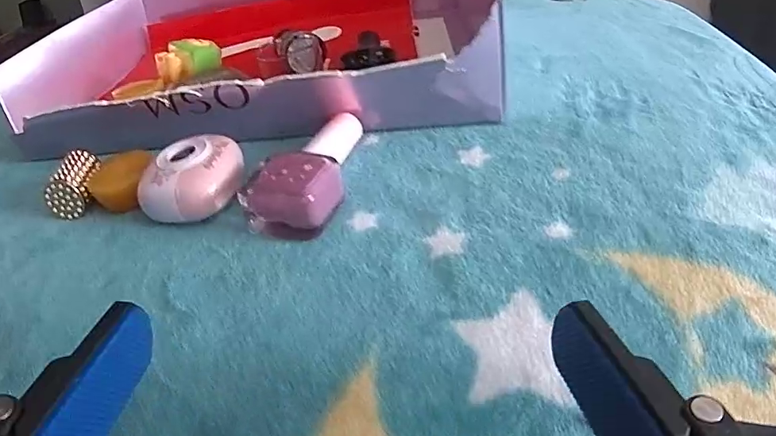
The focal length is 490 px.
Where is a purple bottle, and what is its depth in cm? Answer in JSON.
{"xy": [293, 193], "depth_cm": 18.2}
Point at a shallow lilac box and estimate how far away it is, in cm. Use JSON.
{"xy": [51, 86], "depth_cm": 31.1}
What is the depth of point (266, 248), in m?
0.18
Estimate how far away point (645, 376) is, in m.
0.07
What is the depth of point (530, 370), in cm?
12.1
